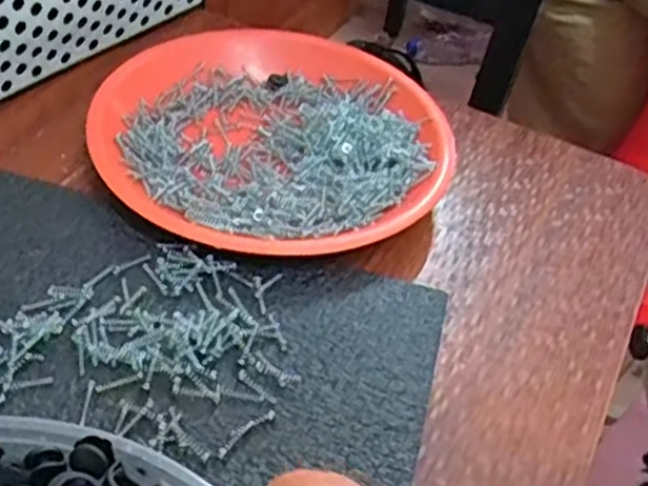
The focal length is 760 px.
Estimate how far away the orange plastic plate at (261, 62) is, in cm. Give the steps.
Endpoints: (85, 140), (456, 140)
True size ≈ 20.5 cm
Apparent size = 456 - 85 = 371 px
Distance = focal length · true size / apparent size = 760 · 20.5 / 371 = 42.0 cm
